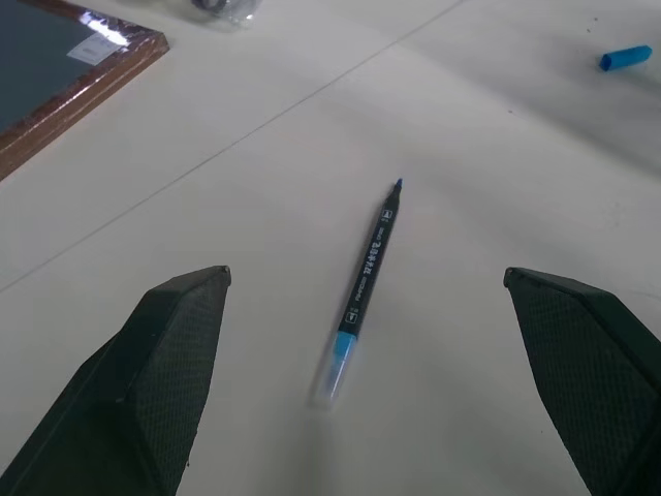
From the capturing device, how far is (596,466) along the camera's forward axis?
6.8 centimetres

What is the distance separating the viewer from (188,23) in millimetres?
376

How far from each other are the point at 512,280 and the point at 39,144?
0.338m

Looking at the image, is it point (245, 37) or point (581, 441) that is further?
point (245, 37)

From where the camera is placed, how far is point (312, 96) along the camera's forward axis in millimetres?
300

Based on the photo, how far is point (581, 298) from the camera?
74 millimetres

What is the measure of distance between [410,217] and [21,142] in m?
0.280

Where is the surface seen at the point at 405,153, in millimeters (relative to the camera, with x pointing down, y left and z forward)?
(-61, -47, 259)

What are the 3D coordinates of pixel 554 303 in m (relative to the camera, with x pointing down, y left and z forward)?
(0.011, -0.045, 0.081)

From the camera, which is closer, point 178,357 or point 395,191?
point 178,357

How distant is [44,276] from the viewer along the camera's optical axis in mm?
232

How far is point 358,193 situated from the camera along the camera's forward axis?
0.801 ft

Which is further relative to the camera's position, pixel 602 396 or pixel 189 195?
pixel 189 195

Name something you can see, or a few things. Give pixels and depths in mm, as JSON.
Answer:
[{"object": "marker", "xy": [364, 291], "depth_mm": 202}]

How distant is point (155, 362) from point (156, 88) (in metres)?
0.326

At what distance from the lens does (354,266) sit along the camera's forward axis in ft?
0.710

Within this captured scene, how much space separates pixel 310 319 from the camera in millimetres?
202

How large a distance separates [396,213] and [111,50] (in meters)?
0.292
